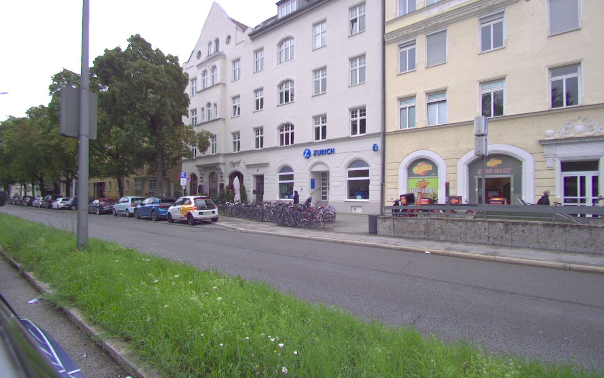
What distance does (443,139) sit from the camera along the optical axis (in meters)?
18.0

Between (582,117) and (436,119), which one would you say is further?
(436,119)

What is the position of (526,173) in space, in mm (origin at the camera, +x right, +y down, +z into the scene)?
(11298, -681, 15458)

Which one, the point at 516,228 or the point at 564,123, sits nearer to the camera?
the point at 516,228

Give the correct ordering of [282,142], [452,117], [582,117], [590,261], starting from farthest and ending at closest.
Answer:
[282,142]
[452,117]
[582,117]
[590,261]

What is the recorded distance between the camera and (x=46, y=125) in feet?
122

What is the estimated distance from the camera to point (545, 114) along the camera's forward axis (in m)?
15.0

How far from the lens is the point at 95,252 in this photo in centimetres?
661

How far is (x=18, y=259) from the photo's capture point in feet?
21.4

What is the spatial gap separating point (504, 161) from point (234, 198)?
66.6ft

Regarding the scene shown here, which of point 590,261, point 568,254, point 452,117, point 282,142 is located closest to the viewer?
point 590,261

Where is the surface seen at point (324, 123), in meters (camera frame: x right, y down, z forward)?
(2.13, -4.85, 24.46)

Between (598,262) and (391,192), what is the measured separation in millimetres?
13193

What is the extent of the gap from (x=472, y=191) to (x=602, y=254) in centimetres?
1017

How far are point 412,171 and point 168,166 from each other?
34084 mm

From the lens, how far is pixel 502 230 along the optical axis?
903 centimetres

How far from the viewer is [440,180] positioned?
18.1m

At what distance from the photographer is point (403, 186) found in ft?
64.0

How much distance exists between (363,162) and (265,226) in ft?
30.9

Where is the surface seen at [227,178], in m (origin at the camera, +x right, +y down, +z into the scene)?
(-7.02, -0.91, 31.53)

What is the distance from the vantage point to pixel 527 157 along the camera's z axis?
15.4m

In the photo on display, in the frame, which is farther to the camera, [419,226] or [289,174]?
[289,174]

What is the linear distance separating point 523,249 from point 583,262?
1.38m
